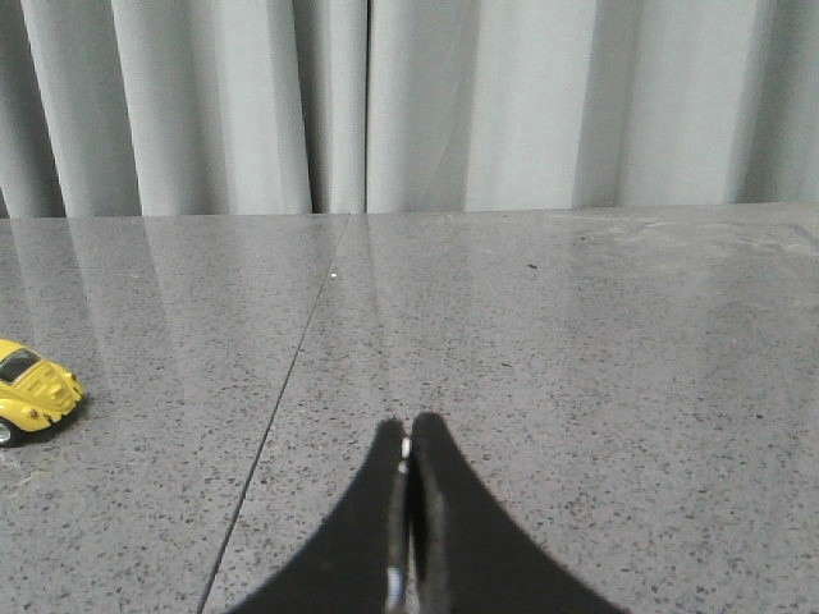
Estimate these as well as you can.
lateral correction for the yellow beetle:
Left.
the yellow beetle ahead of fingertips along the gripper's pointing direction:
16.8 cm.
